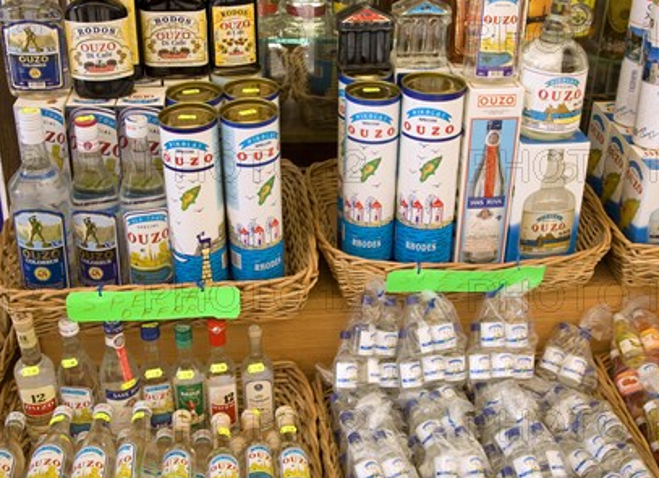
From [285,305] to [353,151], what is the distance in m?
0.34

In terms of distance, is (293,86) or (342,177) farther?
(293,86)

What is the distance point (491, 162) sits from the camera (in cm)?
176

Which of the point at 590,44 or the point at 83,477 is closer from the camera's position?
the point at 83,477

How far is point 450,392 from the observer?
1.87 metres

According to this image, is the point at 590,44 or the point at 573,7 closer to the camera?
the point at 573,7

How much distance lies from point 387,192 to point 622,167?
1.88 ft

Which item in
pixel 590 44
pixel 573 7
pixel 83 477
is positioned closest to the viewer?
pixel 83 477

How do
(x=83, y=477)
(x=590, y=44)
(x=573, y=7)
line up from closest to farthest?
(x=83, y=477) → (x=573, y=7) → (x=590, y=44)

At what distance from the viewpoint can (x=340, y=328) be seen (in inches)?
77.6

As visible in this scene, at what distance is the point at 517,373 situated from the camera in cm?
190

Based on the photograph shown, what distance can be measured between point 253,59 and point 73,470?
2.97 feet

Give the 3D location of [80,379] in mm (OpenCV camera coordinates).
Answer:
(-532, 301, 1847)

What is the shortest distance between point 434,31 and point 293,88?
56 centimetres

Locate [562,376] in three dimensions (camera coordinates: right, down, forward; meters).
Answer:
(0.52, 0.31, 1.95)

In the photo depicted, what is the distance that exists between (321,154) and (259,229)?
0.72 metres

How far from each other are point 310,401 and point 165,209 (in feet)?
1.81

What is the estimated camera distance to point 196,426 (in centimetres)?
185

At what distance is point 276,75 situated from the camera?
7.70ft

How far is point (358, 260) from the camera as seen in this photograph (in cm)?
181

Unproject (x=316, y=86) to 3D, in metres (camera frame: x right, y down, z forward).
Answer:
(-0.04, -0.42, 2.38)

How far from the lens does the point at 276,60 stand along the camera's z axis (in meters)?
2.34

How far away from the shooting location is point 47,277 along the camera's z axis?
1.73 metres
